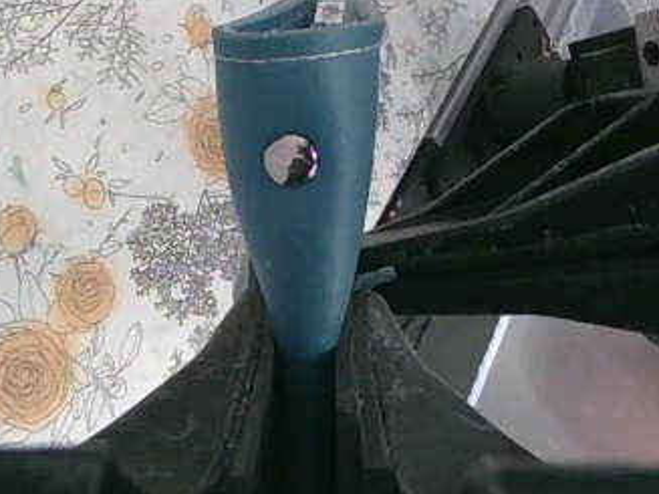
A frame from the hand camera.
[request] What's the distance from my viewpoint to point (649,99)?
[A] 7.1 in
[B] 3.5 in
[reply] [A] 7.1 in
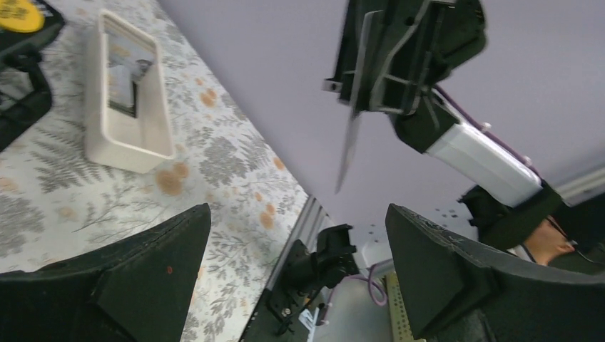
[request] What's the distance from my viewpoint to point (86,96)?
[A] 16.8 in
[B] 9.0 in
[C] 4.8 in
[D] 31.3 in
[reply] [A] 16.8 in
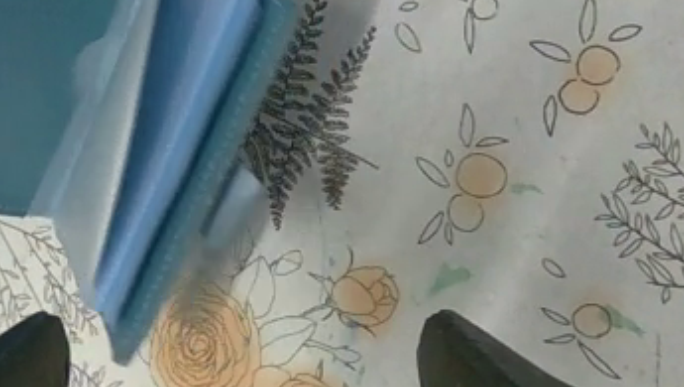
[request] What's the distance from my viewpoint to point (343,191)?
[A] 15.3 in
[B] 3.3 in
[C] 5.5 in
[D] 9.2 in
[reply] [D] 9.2 in
